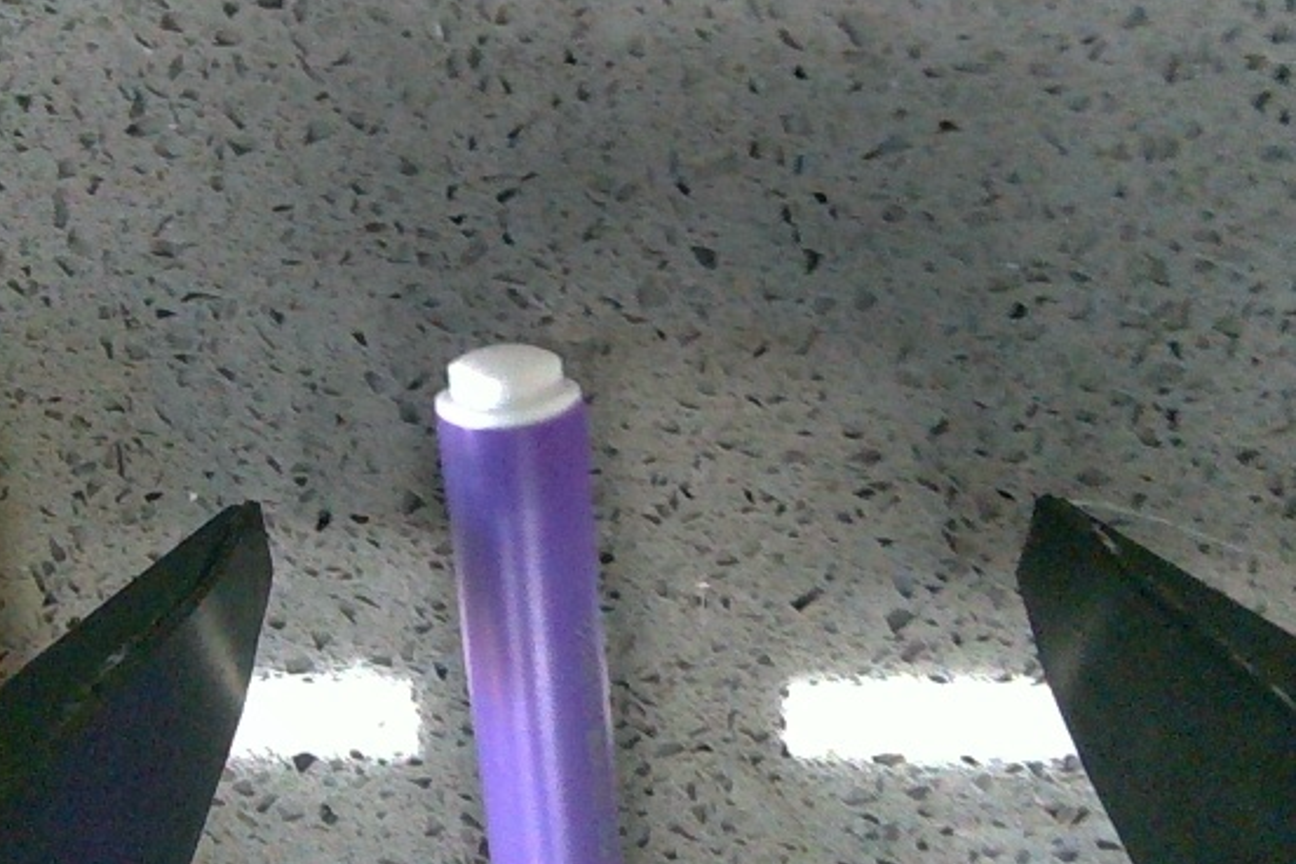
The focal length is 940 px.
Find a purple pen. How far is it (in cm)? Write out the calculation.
Position in the image: (515, 461)
Edge pixels: (463, 624), (599, 613)
Span in the image = sqrt((599 - 463)**2 + (624 - 613)**2) = 136 px
Actual span ~ 1.5 cm
Depth = focal length * actual span / span in the image = 940 * 1.5 / 136 = 10.4 cm
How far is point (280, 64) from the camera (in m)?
0.102
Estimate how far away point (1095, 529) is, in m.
0.097
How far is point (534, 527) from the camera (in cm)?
9.7
